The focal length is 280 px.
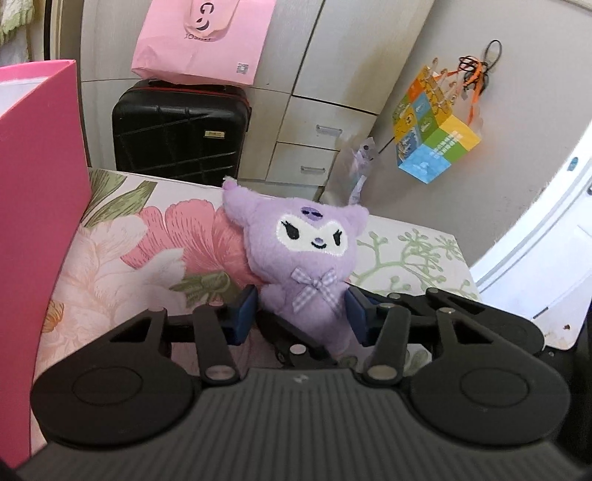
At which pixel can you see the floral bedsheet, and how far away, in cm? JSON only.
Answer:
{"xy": [122, 259], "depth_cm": 15.3}

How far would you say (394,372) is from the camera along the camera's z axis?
0.194 feet

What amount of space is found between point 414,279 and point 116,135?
0.696 metres

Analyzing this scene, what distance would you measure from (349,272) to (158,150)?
615 millimetres

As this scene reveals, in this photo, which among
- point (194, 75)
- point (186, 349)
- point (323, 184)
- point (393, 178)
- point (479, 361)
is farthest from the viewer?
point (323, 184)

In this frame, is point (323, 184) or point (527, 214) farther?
point (323, 184)

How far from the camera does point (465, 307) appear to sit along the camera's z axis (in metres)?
0.136

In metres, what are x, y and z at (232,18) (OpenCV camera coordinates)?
(-0.158, -0.501, 0.507)

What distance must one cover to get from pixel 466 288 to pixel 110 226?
324mm

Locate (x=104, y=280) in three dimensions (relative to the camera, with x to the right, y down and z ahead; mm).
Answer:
(-121, 33, 139)

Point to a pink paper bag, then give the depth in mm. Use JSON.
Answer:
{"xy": [203, 37], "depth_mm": 511}

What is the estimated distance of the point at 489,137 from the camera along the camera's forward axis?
0.496 meters

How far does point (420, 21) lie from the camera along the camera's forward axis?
0.653 metres

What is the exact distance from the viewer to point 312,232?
6.60 inches

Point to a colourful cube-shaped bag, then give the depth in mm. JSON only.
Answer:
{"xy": [432, 129], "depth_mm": 528}

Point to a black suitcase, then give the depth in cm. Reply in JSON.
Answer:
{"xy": [178, 137], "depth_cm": 59.5}

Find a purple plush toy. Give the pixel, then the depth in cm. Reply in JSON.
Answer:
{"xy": [307, 240], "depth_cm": 16.3}

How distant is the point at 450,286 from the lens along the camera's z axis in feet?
0.779

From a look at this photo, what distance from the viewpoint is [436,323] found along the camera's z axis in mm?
85

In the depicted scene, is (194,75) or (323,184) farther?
(323,184)

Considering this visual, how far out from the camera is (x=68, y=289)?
0.124m

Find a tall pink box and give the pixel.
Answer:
[40, 185]

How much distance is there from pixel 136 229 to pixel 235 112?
20.72 inches
